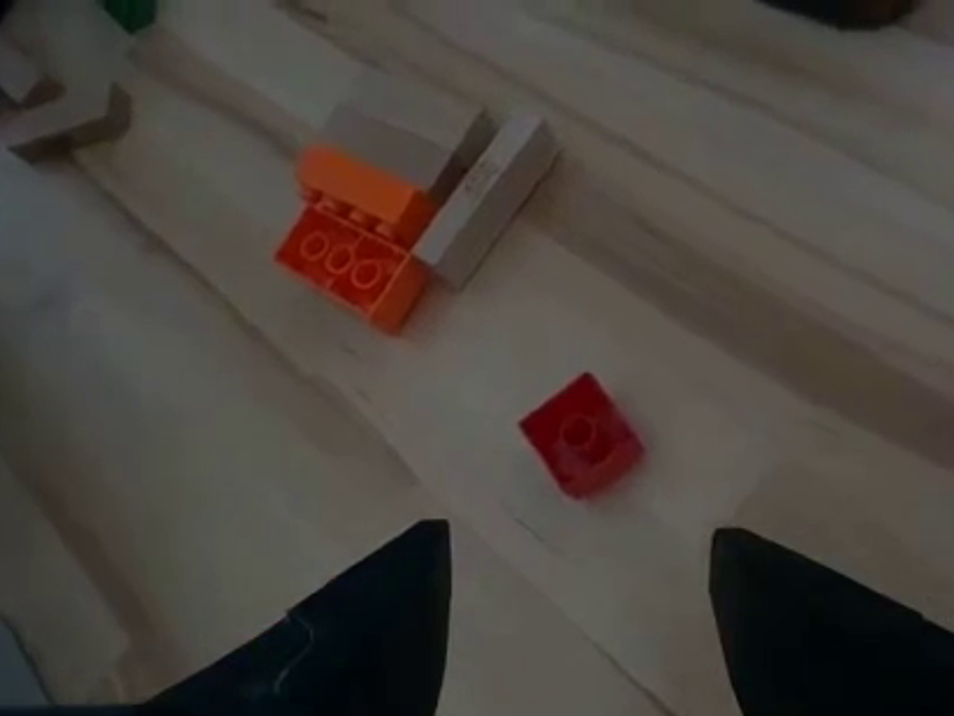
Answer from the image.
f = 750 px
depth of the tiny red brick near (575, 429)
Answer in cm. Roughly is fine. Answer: 27
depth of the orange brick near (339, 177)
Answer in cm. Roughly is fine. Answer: 32
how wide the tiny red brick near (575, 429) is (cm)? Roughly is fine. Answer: 3
